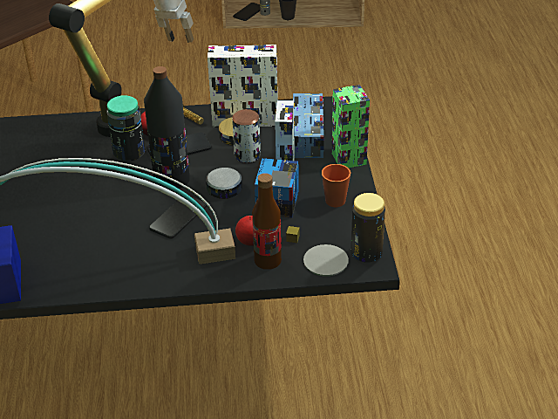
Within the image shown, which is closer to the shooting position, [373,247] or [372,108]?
[373,247]

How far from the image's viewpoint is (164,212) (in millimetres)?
2300

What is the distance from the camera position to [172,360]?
275.5 centimetres

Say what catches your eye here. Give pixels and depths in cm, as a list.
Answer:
- cup [336, 184]: 226.1 cm

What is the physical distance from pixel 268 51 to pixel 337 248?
1.872ft

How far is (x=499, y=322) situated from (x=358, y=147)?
30.98 inches

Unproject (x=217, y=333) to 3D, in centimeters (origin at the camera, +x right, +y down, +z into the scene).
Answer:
(-17.7, 35.5, 283.4)

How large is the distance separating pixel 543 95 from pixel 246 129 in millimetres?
1760

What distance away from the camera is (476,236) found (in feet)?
10.288

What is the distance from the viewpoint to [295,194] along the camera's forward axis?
7.550 feet

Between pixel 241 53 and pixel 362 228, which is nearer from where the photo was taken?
pixel 362 228

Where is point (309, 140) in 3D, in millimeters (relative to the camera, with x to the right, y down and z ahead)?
(76, -171, 2430)

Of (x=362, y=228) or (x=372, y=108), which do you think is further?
(x=372, y=108)

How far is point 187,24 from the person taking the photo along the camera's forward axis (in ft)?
8.778

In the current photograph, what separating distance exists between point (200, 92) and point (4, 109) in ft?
2.451

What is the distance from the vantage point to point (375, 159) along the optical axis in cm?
345.8

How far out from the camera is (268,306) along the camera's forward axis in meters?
2.911

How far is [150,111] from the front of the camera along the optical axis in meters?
2.241
